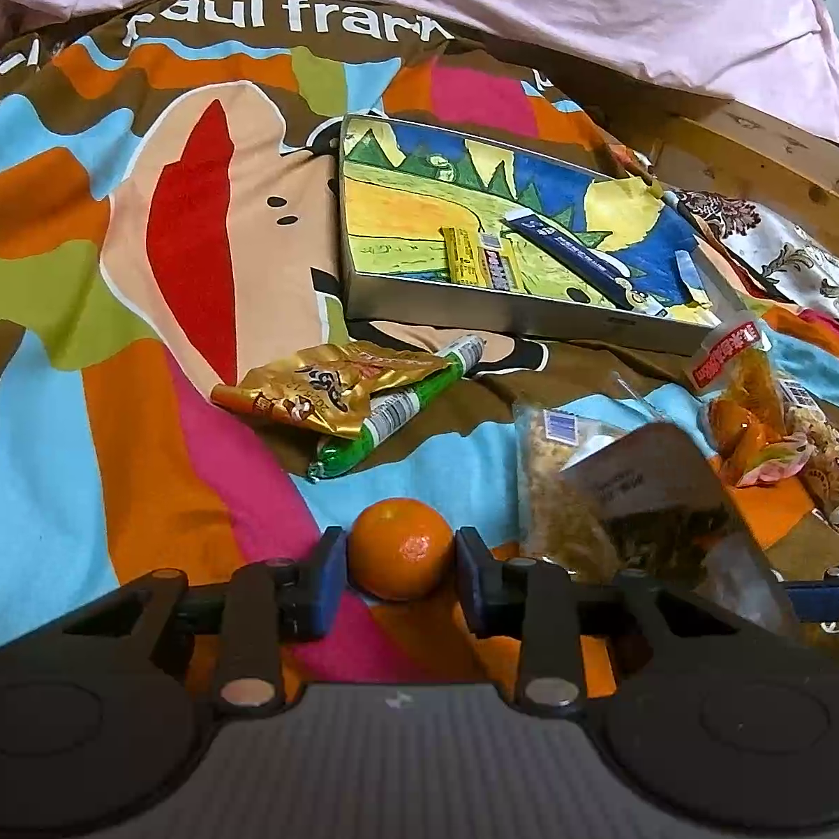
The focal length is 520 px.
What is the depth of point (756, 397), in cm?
26.6
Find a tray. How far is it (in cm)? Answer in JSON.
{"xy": [509, 313], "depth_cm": 30.8}
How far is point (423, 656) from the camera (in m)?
0.136
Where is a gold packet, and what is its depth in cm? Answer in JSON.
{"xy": [328, 386], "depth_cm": 20.4}
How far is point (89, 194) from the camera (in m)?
0.246
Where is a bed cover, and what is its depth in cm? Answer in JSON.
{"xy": [49, 379], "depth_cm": 16.2}
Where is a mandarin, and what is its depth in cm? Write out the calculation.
Location: (401, 548)
Endpoints: (401, 498), (401, 602)
Size in the image = 602 - 498 = 104 px
True size ≈ 3.0 cm
Distance from the camera = focal length · true size / size in the image = 520 · 3.0 / 104 = 15.0 cm
